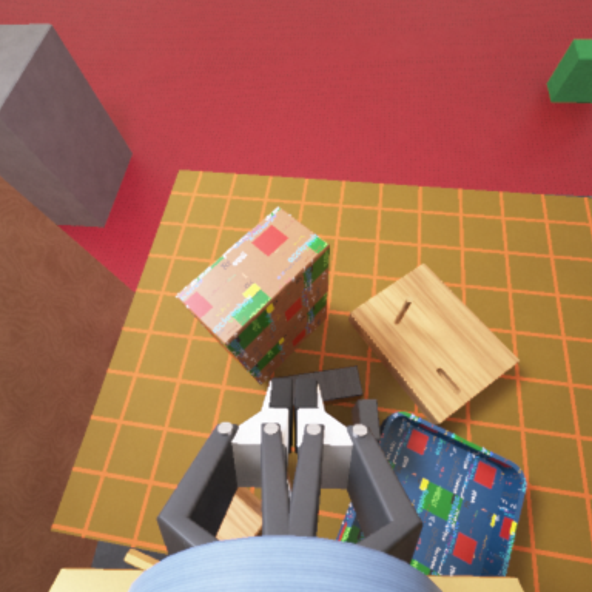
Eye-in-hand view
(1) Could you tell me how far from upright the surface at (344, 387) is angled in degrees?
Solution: Approx. 89°
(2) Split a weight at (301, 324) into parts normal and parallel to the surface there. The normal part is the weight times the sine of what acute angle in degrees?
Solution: Approx. 0°
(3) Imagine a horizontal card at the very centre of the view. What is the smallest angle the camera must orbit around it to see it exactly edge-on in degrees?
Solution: Approx. 65°
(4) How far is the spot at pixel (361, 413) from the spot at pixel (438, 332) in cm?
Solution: Approx. 10.4 cm
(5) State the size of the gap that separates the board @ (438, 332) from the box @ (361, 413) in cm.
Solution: Approx. 3.4 cm
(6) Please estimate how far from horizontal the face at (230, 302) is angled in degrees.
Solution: Approx. 0°
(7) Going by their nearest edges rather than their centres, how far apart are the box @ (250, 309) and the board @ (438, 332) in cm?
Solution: Approx. 1.9 cm
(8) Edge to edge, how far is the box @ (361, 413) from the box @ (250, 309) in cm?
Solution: Approx. 6.8 cm
